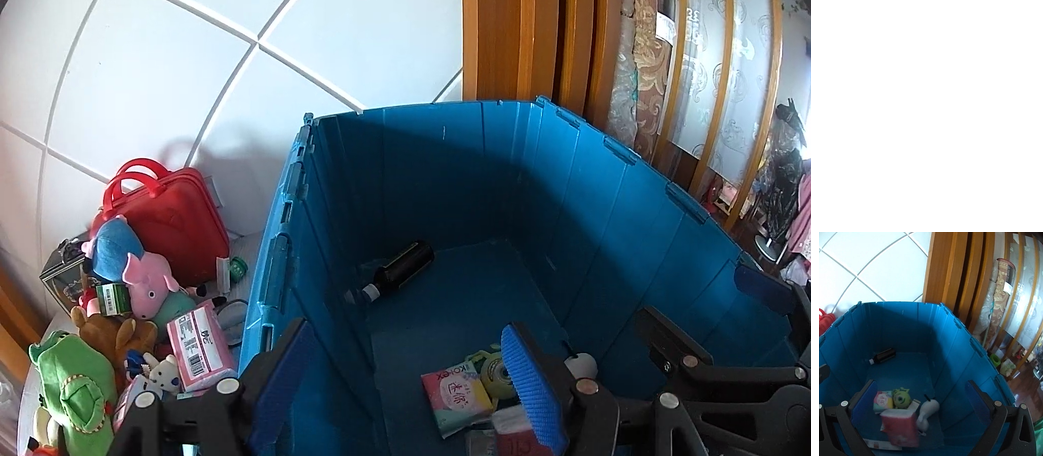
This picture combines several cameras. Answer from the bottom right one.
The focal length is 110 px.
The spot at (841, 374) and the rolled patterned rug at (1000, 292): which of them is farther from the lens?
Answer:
the rolled patterned rug at (1000, 292)
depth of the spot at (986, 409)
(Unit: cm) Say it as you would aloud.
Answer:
six centimetres
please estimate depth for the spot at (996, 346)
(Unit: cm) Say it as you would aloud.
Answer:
one hundred fourteen centimetres
